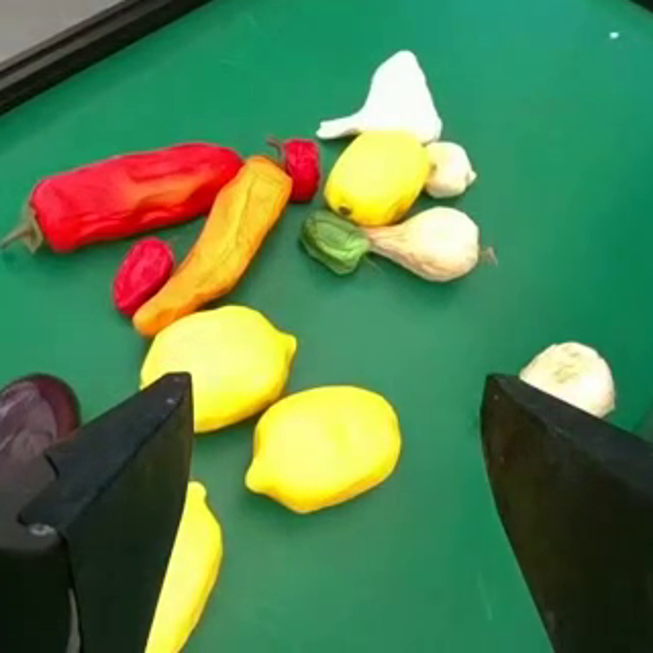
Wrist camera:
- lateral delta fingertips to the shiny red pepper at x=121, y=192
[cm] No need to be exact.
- 8 centimetres left
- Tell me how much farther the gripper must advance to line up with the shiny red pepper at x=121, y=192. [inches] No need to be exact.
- 9 inches
